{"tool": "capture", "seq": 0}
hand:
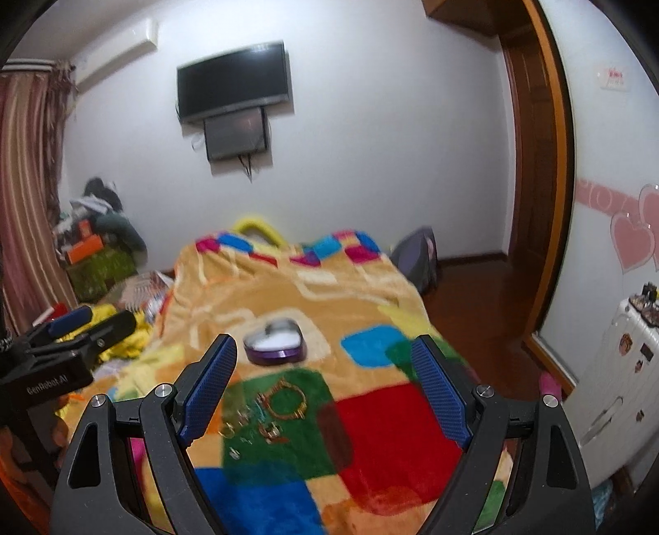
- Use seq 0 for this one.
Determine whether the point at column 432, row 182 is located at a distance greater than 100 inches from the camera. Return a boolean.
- False
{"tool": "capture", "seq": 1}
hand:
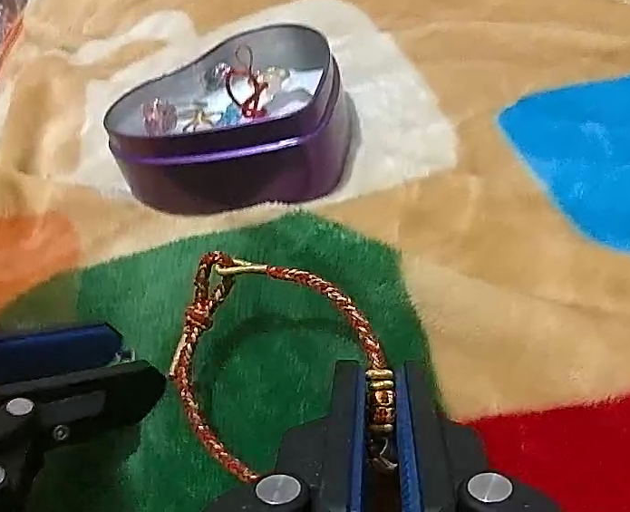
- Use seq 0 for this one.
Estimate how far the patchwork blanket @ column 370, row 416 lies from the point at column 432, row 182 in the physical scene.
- That's roughly 67.8 inches.
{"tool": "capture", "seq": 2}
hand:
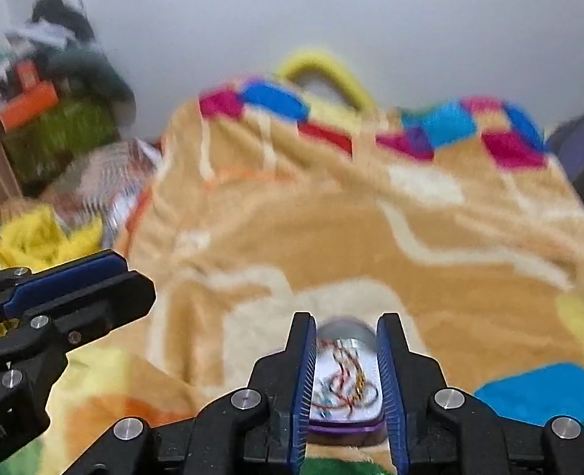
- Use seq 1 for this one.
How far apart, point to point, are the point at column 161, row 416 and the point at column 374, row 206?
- That's roughly 3.7 inches.
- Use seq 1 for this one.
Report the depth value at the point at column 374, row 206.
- Approximately 7.3 inches.
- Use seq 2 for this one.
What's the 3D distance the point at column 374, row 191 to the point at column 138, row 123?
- Straight line: 62.7 inches.
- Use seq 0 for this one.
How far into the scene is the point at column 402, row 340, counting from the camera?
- The camera is 15.5 inches from the point at column 402, row 340.
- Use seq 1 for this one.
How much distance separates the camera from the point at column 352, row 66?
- I'd say 9.9 inches.
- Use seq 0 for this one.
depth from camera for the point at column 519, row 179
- 57.2 inches or so.
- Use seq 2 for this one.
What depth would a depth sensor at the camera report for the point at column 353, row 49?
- Close to 51.9 inches.
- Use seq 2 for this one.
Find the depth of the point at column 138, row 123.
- Depth: 69.8 inches.
